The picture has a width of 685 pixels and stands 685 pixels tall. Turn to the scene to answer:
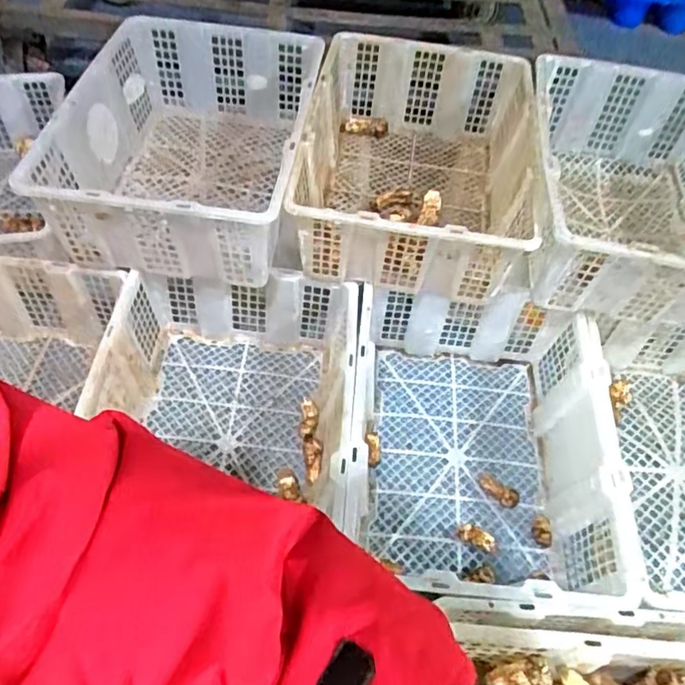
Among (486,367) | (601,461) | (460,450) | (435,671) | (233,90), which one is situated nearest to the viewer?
(435,671)

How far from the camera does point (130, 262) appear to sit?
33.89 inches

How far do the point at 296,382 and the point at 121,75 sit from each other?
2.033 ft

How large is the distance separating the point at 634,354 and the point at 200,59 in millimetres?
946

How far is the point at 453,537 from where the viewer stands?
0.822 m

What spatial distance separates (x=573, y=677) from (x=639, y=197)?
0.818 metres

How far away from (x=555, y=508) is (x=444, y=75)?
0.735 metres

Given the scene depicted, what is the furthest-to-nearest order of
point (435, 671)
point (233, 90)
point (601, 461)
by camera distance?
point (233, 90) > point (601, 461) > point (435, 671)

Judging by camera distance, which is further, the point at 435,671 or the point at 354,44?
the point at 354,44

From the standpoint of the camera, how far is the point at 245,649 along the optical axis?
0.863 ft

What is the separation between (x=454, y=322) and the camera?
3.134 feet

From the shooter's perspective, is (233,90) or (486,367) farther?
(233,90)

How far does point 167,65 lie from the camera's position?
108.6cm

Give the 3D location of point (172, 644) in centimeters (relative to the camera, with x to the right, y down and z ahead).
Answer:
(-7.7, 13.6, 25.9)

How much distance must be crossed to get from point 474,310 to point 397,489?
310 millimetres

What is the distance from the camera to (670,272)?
74.2cm

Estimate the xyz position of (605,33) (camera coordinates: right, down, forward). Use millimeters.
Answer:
(687, -805, 1499)

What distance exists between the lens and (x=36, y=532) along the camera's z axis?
0.849ft

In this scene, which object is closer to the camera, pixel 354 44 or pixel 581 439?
pixel 581 439

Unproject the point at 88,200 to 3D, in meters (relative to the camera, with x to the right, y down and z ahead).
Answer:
(-0.326, -0.182, 0.738)

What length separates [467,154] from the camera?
3.481ft

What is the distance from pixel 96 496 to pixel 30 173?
0.626 meters

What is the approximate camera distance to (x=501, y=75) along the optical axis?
38.60 inches
